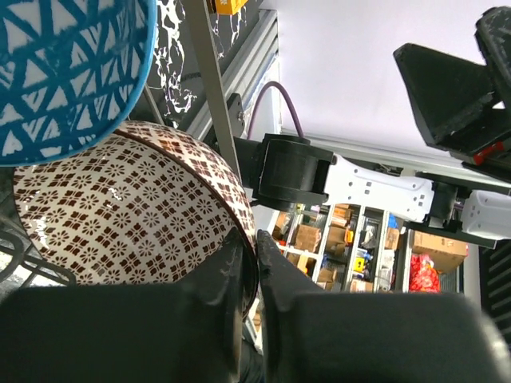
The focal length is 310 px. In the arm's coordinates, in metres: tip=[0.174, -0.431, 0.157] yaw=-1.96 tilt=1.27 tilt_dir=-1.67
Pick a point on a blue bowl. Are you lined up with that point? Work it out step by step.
Blue bowl: pixel (77, 56)
Going straight down, the gripper lands at: (113, 202)
Gap right in the picture: about -0.030 m
Gap up in the picture: about 0.081 m
Picture right, in the arm's axes = (cos(yaw), sin(yaw)) = (cos(-1.96), sin(-1.96)) = (-0.379, -0.925)
Picture up, in the arm's axes = (-sin(yaw), cos(yaw)) = (0.925, -0.379)
Move = gap right * picture right + gap up * picture up = -0.030 * (-0.379, -0.925) + 0.081 * (0.925, -0.379) = (0.086, -0.003) m
New position = tip + move = (0.174, -0.431) + (0.086, -0.003) = (0.260, -0.434) m
Distance to move = sqrt(0.086^2 + (-0.003)^2) = 0.086 m
Lined up (within 0.02 m)? 0.086 >= 0.02, so no
